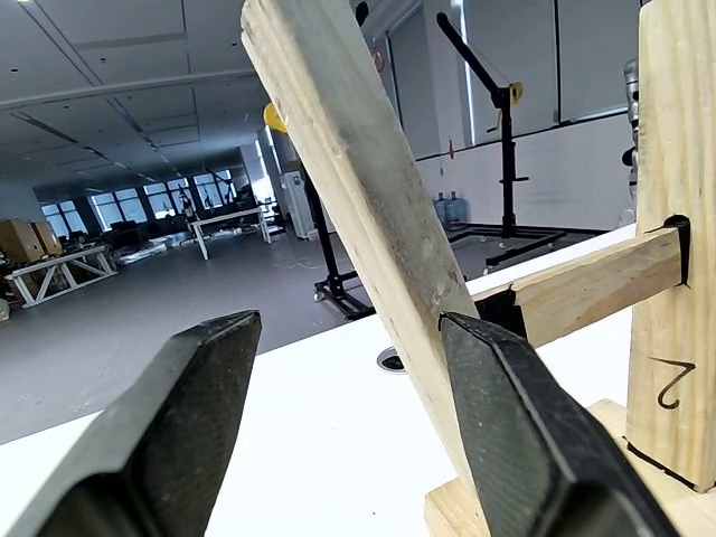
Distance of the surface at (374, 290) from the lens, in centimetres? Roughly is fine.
11 centimetres.
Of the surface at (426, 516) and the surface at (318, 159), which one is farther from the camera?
The surface at (426, 516).
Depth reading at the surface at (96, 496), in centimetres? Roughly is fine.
5 centimetres.
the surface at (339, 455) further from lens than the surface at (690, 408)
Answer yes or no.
Yes.
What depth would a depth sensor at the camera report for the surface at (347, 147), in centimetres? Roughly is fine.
8 centimetres.
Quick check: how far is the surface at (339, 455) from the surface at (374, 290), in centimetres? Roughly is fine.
19 centimetres.
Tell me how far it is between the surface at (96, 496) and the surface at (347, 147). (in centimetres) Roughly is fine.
8 centimetres.
